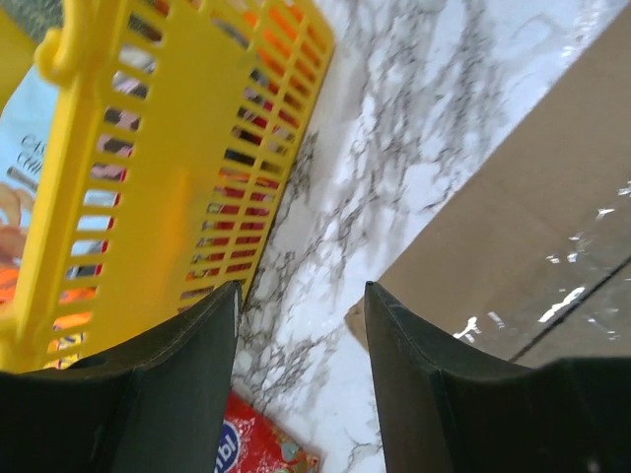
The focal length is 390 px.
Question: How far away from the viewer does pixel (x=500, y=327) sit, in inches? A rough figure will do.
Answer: The camera sees pixel (x=500, y=327) at a depth of 8 in.

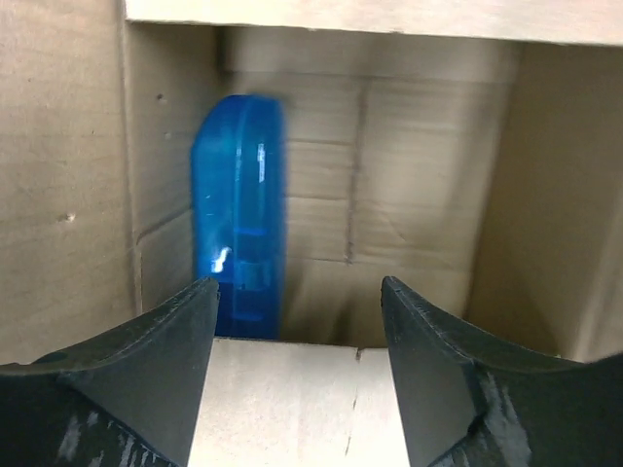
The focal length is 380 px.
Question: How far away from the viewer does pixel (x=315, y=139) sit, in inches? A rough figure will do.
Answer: The camera sees pixel (x=315, y=139) at a depth of 9 in.

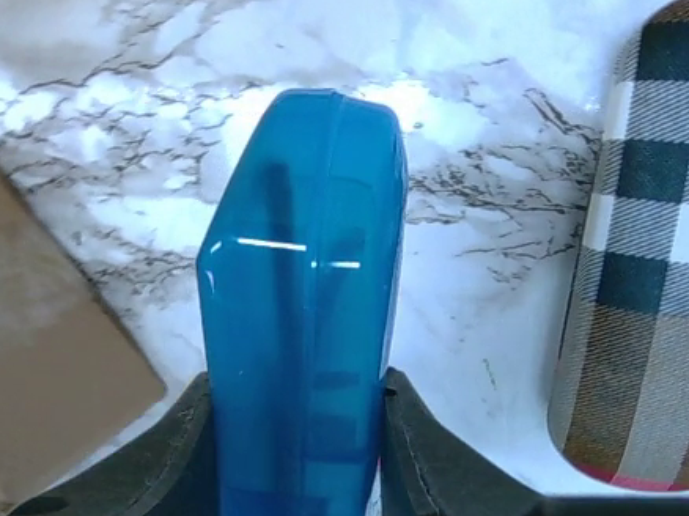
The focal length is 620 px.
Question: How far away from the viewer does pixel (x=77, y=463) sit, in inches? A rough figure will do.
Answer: The camera sees pixel (x=77, y=463) at a depth of 9 in.

